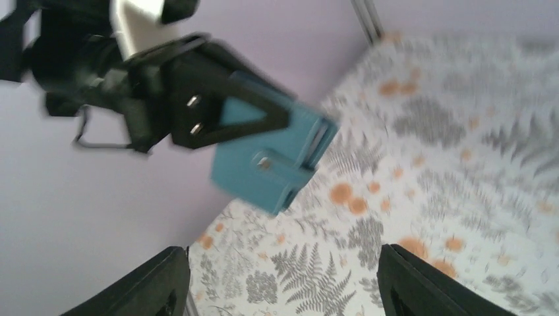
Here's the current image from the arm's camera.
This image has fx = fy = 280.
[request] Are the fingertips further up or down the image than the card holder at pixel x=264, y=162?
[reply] down
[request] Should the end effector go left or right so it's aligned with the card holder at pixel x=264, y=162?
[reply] left
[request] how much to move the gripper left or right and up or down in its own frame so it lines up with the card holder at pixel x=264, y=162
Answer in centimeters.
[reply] left by 1.7; down by 2.1
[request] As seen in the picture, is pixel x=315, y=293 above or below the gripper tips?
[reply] below
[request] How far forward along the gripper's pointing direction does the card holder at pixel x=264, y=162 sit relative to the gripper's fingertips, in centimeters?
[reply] 11.8
